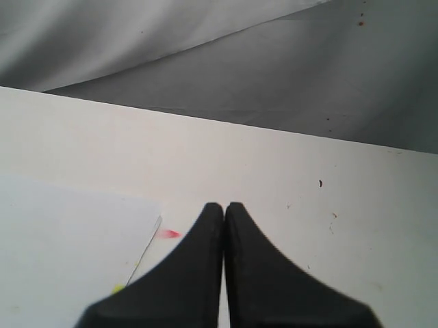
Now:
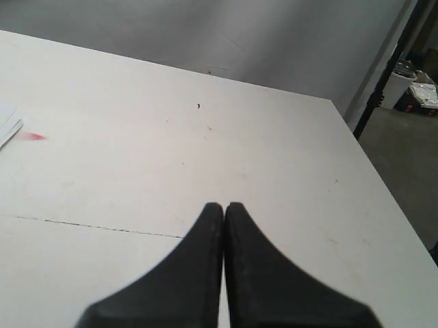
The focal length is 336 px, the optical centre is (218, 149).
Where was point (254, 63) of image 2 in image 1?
[382, 109]
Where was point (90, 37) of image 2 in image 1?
[213, 96]
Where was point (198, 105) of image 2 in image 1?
[320, 182]
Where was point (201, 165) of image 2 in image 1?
[328, 269]
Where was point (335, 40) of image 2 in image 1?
out of view
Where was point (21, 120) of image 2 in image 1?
[160, 216]
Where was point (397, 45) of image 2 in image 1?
out of view
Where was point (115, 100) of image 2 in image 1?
[238, 183]
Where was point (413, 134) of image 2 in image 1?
out of view
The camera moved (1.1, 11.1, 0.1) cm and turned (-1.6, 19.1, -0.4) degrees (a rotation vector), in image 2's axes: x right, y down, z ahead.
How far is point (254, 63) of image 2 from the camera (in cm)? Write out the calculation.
In image 1: (382, 109)
Lens distortion: small
With the camera's turn undone = (382, 109) rotated by (1.6, -19.1, 0.4) degrees = (259, 104)
Parallax in y = 104 − 63 = 41 px
Pixels from centre = 104 − 149 = -45 px
Depth = (focal length × move down − pixels from centre × move ahead) / parallax = (336 × 11.1 − (-45) × 0.1) / 41 = (3729.6 − (-4.5)) / 41 = 3734.1 / 41 = 91.1 cm
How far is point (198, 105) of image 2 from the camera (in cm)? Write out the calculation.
In image 1: (320, 182)
Lens distortion: small
With the camera's turn undone = (320, 182) rotated by (1.6, -19.1, 0.4) degrees = (205, 172)
Parallax in y = 172 − 105 = 67 px
Pixels from centre = 172 − 149 = 23 px
Depth = (focal length × move down − pixels from centre × move ahead) / parallax = (336 × 11.1 − 23 × 0.1) / 67 = (3729.6 − 2.3) / 67 = 3727.3 / 67 = 55.6 cm
